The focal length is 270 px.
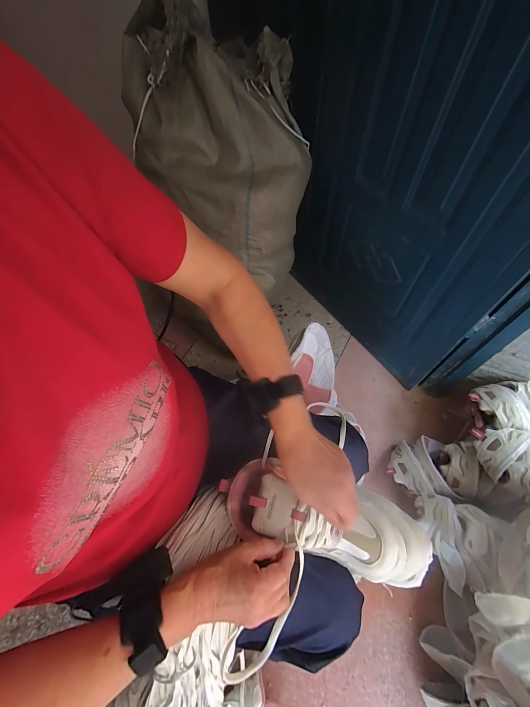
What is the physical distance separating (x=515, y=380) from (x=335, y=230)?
73.2 cm

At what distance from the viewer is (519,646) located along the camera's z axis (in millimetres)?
380

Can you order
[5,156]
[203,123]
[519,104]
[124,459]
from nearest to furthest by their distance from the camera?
1. [5,156]
2. [124,459]
3. [519,104]
4. [203,123]

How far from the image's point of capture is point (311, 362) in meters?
0.647

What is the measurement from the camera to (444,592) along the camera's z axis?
69.2cm

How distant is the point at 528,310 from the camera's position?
0.615 meters

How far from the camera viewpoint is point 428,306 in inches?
28.68

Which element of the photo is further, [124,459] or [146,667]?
[146,667]

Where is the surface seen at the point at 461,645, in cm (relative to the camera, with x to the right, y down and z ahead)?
(44.5, 66.0, 61.6)

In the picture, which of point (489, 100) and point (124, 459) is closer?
point (124, 459)

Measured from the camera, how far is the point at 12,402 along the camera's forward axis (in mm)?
152

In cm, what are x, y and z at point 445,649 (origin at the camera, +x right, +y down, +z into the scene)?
(40.6, 66.5, 61.3)

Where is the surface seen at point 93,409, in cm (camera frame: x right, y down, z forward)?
(-11.6, 3.8, 18.5)

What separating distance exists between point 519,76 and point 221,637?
31.23 inches

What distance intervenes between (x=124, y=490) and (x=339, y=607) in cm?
29.6

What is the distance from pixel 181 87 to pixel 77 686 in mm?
1286

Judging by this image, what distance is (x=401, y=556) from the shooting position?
34.5cm

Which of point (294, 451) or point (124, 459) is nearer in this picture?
point (124, 459)

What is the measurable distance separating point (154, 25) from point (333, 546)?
1462mm

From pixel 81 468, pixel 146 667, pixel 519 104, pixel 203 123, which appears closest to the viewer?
pixel 81 468

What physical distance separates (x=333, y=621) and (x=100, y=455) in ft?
1.122

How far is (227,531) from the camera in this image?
0.379 m

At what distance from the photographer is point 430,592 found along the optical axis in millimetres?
710
